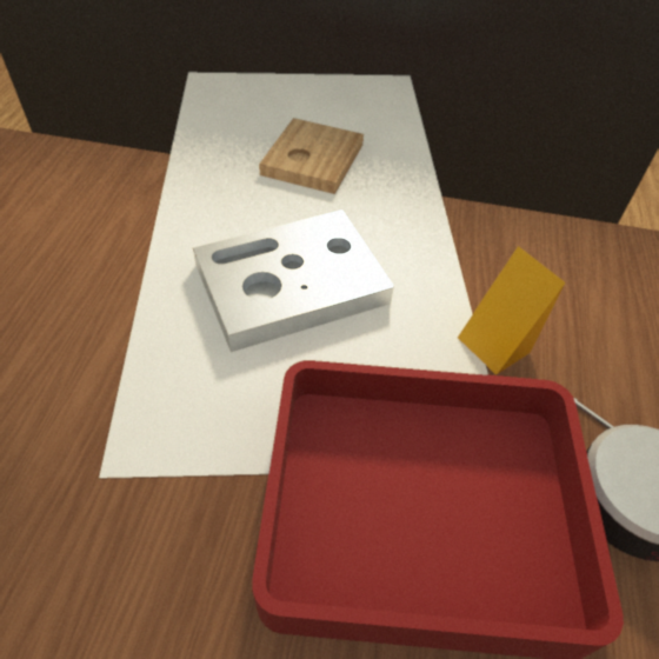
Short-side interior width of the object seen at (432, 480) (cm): 15.6
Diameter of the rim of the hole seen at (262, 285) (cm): 3.4
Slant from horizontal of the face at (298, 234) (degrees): 0
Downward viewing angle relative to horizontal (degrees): 50
